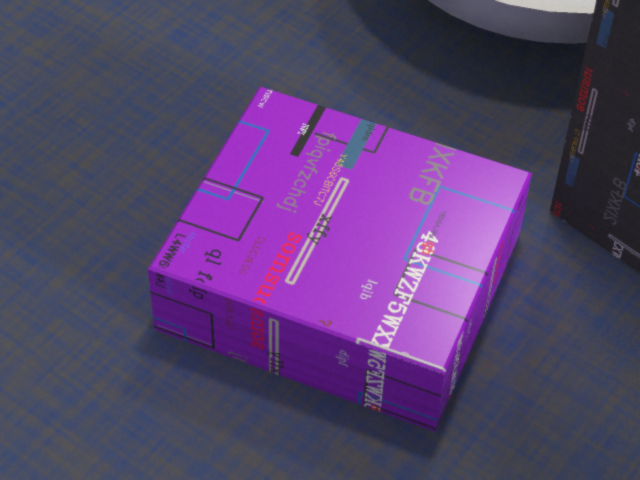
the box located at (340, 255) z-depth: 412 mm
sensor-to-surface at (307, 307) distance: 401 mm
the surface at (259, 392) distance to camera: 420 mm
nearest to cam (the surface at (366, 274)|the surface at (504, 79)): The surface at (366, 274)
